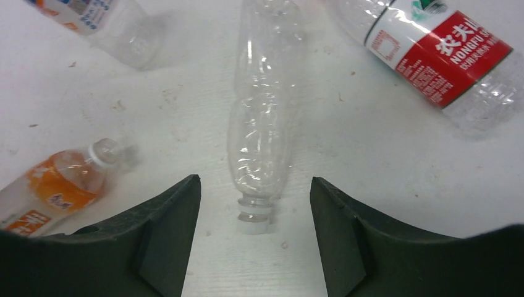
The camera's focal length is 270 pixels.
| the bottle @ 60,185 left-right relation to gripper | Left |
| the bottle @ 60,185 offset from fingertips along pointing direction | 5 centimetres |
